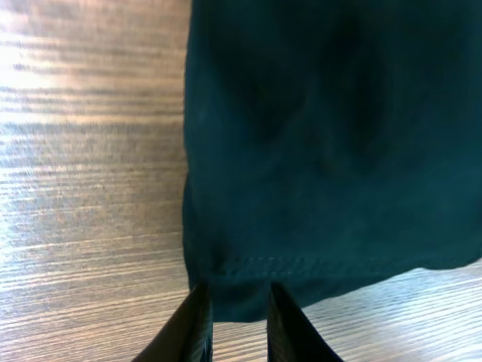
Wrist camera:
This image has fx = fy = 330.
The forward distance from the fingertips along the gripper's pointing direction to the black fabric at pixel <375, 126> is 6.0cm.
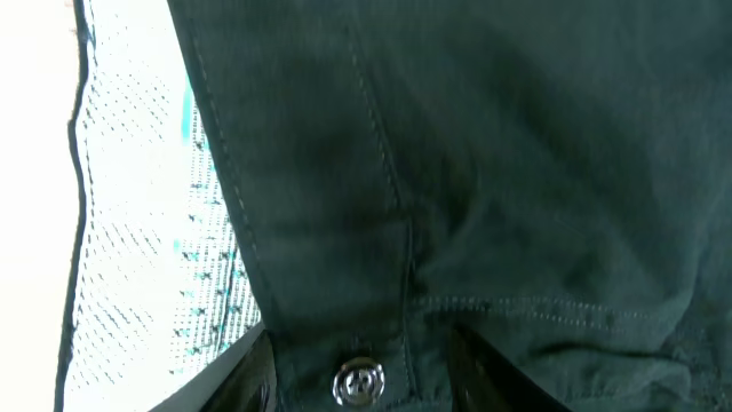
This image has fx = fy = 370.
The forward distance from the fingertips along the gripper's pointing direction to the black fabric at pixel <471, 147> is 3.7cm.
